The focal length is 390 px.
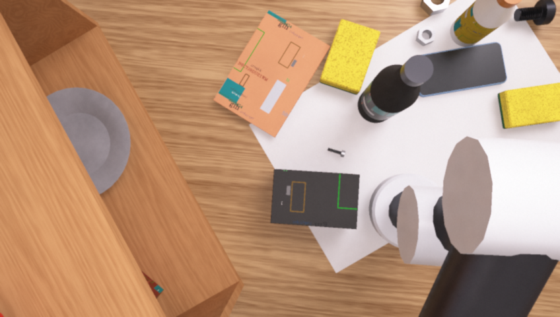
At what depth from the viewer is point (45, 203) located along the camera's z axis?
35.7cm

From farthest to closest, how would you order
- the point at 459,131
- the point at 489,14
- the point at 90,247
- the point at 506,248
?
the point at 459,131 → the point at 489,14 → the point at 90,247 → the point at 506,248

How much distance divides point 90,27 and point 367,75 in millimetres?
469

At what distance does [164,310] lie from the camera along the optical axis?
0.64 m

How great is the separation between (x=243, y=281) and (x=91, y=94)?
1.301 ft

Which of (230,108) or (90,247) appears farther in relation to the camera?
(230,108)

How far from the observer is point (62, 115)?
647 millimetres

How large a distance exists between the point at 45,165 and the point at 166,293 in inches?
13.87

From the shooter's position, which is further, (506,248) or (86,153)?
(86,153)

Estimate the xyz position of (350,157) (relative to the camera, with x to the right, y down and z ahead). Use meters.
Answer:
(0.116, -0.002, 0.636)

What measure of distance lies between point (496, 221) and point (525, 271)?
53mm

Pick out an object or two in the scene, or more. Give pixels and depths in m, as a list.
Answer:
- box (315, 199): 0.573 m
- phone (465, 69): 0.622 m
- nut (429, 32): 0.628 m
- sponge (529, 105): 0.598 m

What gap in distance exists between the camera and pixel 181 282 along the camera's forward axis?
2.081ft

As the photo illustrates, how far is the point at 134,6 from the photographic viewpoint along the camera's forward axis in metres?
0.66

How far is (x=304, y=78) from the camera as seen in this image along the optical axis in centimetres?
63.2

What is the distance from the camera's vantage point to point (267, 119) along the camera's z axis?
0.63 metres

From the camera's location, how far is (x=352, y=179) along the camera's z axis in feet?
1.87

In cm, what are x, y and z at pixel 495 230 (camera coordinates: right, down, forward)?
(14.3, 4.8, 25.6)
